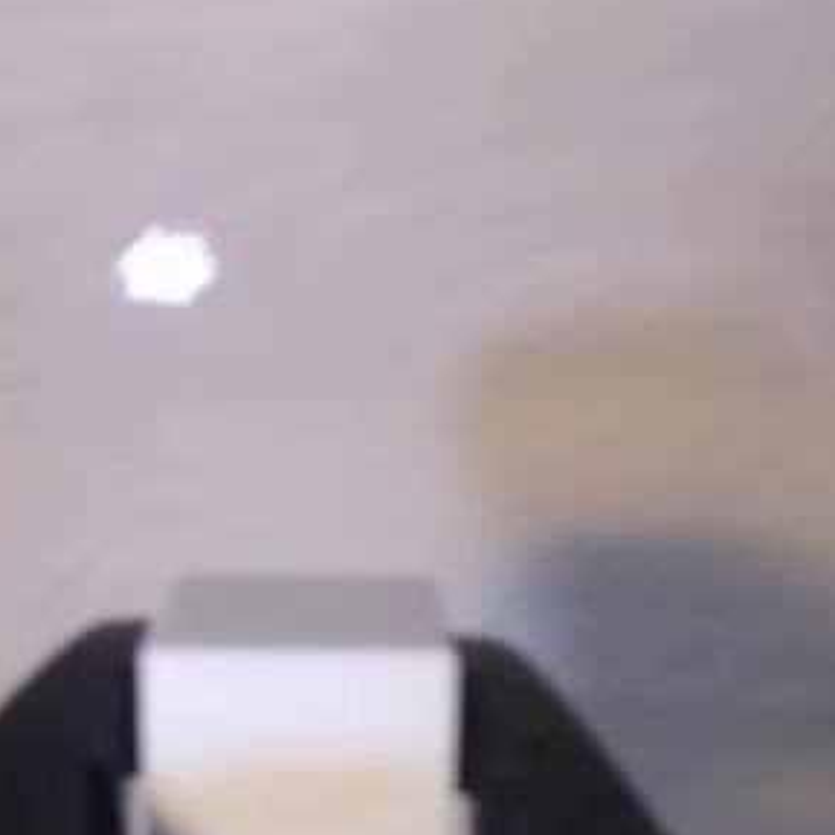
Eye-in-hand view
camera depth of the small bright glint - 19.0 cm
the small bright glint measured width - 1.5 cm
